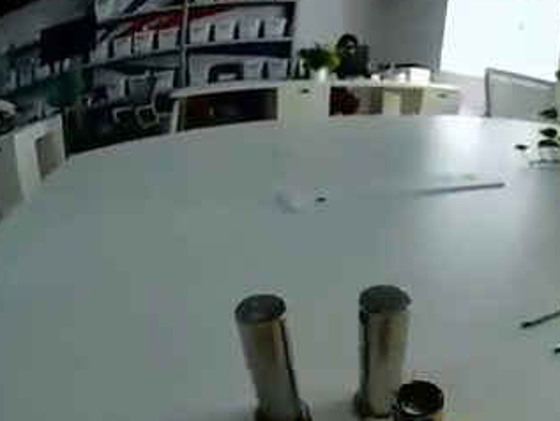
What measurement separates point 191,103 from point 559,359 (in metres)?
4.846

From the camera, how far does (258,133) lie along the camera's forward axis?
2.640 ft

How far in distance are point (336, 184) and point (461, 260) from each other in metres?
0.211

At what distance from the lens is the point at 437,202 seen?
386 mm

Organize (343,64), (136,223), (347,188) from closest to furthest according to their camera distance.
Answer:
1. (136,223)
2. (347,188)
3. (343,64)

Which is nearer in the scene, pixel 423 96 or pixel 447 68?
pixel 423 96

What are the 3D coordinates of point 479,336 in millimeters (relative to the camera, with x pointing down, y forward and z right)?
(74, 186, 114)

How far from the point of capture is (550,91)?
55.86 inches

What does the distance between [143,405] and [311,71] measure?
328.5 cm

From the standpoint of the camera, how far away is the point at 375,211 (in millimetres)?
369

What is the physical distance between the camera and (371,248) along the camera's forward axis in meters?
0.299

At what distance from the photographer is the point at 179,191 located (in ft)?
1.560

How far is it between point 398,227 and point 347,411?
21.0 centimetres

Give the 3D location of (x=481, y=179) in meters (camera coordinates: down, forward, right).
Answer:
(-0.049, 0.458, 0.270)

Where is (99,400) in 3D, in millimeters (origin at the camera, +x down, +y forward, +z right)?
(95, 174, -110)

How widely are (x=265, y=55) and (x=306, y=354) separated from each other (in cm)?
506.9

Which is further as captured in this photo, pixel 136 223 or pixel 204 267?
pixel 136 223

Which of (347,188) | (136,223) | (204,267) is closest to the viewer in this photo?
(204,267)

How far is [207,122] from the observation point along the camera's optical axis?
4652 mm

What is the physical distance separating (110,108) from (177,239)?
196.52 inches

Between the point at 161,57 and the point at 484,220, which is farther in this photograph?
the point at 161,57

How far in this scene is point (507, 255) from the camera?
0.268 metres

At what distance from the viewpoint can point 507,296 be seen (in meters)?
0.218
